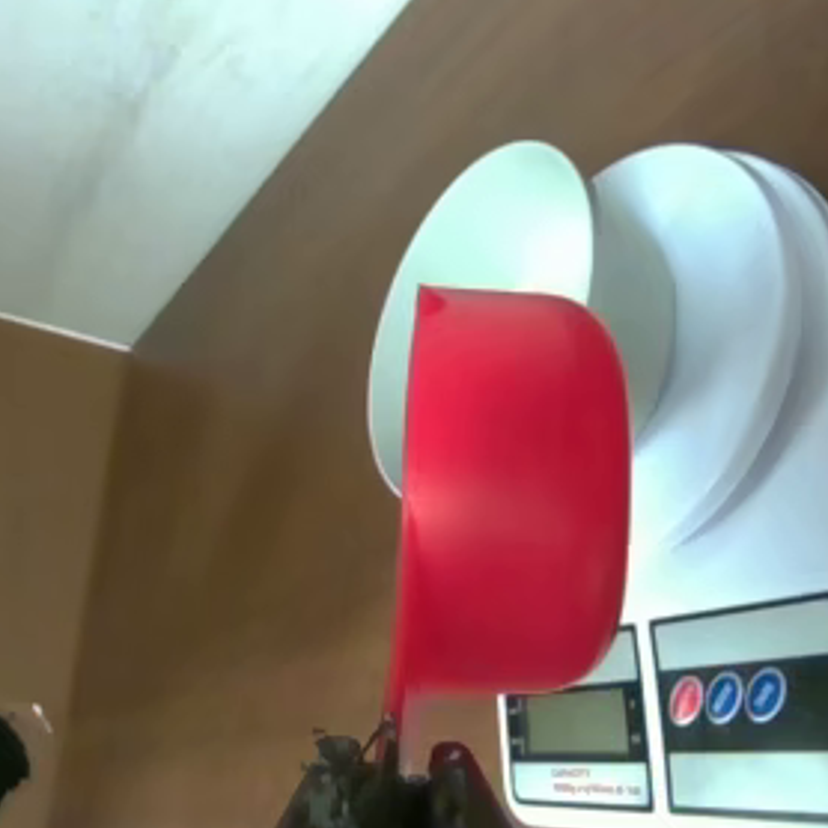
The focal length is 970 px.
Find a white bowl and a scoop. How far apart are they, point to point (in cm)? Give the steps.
White bowl: at (516, 233), depth ≈ 33.3 cm
Scoop: at (516, 498), depth ≈ 10.9 cm
Difference across the image ≈ 8.0 cm
Depth difference = 33.3 − 10.9 = 22.4 cm
Distance = √(difference across the image² + depth difference²) = √(8.0² + 22.4²) = 23.8 cm
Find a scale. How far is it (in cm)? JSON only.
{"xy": [728, 737], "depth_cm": 26.7}
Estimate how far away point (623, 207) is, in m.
0.324
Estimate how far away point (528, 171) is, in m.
0.306
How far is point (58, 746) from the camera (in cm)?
94.5
